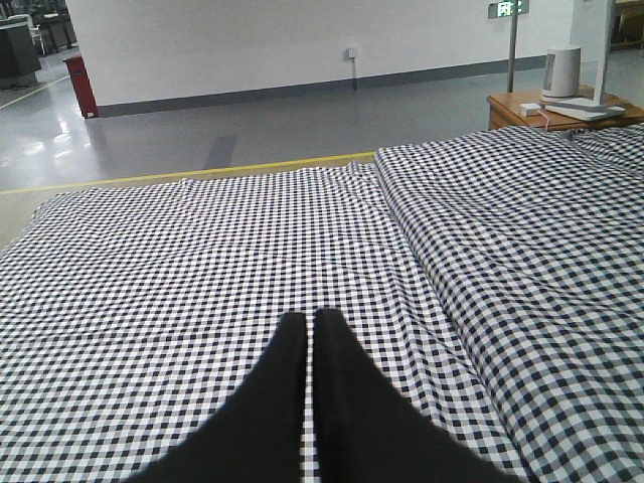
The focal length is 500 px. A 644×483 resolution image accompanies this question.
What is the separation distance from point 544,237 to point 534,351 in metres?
0.30

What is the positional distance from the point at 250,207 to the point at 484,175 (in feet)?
1.90

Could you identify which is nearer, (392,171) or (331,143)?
(392,171)

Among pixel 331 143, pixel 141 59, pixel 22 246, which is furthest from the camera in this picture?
pixel 141 59

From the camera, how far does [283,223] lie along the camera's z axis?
1.19 meters

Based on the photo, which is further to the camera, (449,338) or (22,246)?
(22,246)

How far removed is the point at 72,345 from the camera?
862 mm

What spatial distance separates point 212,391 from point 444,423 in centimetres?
32.1

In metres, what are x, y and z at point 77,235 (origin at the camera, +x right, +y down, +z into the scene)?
(-0.579, 0.040, 1.263)

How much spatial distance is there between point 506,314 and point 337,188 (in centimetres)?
71.6

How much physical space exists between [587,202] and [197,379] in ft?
2.50

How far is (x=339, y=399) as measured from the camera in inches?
3.12

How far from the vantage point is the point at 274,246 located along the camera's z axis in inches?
42.95

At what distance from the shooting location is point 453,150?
1.31 metres

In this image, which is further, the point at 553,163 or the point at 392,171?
the point at 392,171

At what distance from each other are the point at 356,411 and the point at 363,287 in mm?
852

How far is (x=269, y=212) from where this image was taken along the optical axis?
125.1cm

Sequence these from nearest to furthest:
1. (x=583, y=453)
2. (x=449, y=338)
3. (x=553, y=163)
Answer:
(x=583, y=453) < (x=449, y=338) < (x=553, y=163)

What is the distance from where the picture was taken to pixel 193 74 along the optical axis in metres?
4.57

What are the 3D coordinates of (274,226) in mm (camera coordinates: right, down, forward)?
(-84, 17, 1180)

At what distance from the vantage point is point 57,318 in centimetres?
94.2

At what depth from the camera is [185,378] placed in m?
0.75

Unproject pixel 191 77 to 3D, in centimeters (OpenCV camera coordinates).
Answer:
(-107.4, -129.3, 458.1)
